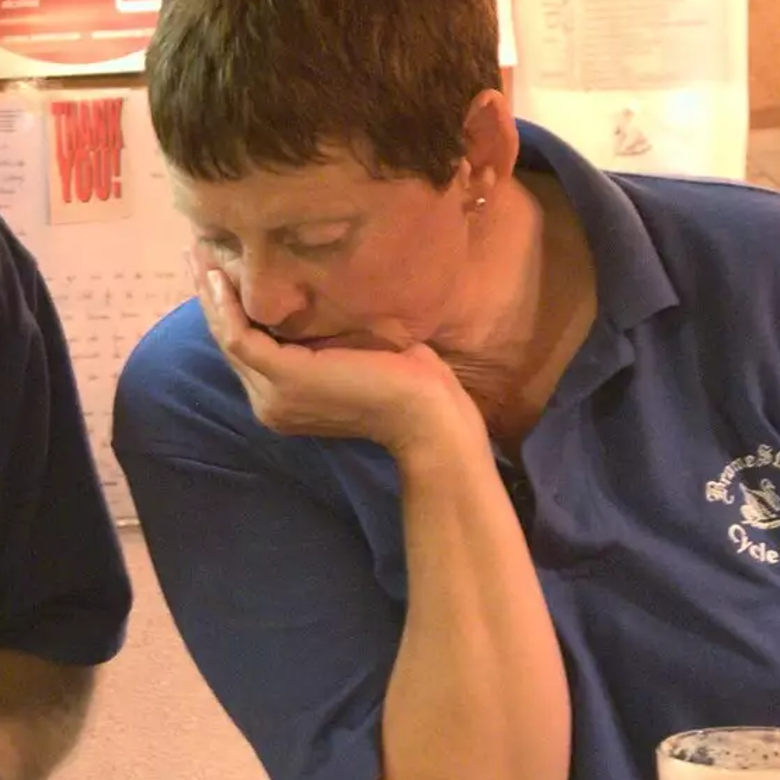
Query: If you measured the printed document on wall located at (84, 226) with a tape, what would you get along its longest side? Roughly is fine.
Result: about 0.3 m
